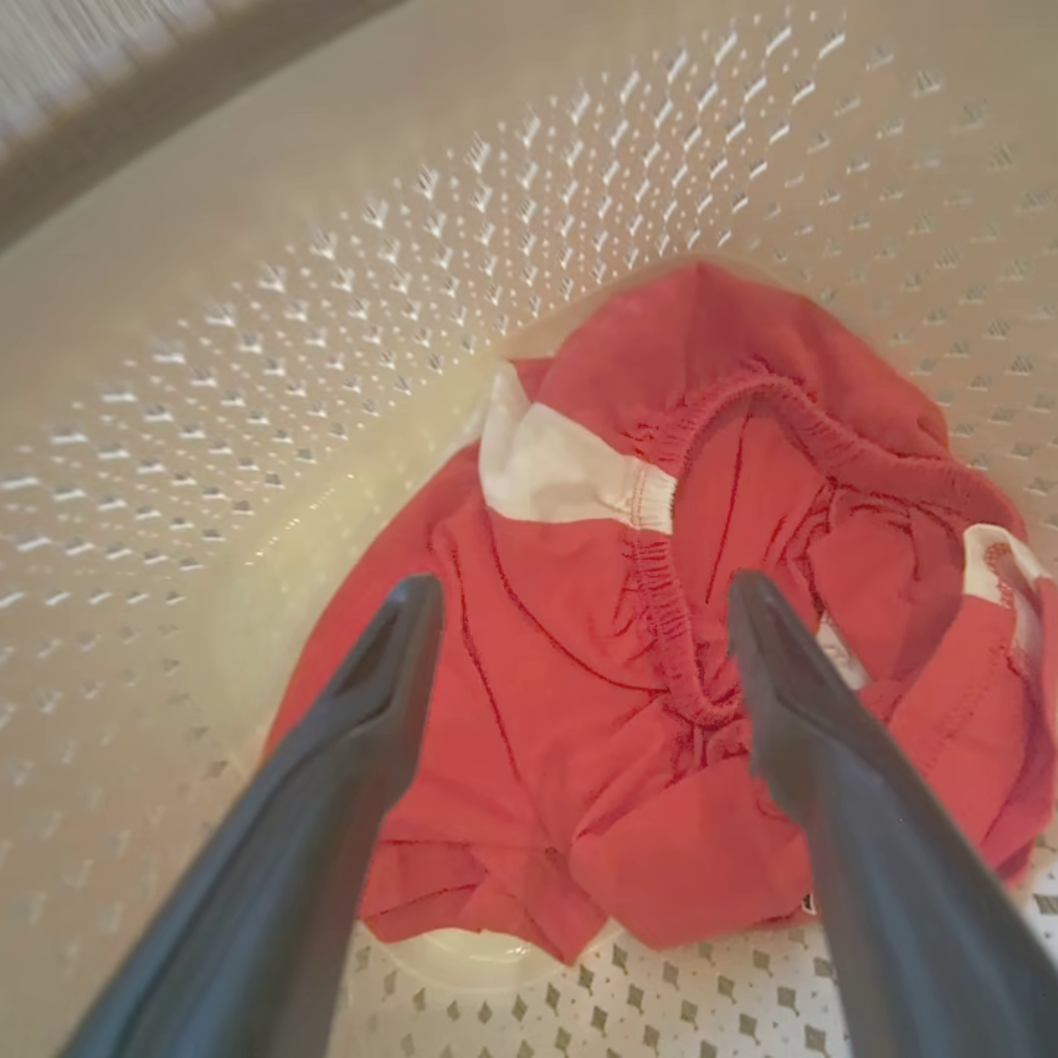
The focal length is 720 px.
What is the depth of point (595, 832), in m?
0.22
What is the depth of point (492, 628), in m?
0.23
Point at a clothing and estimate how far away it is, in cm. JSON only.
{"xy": [581, 676], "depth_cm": 23.0}
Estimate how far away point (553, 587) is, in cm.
22.5
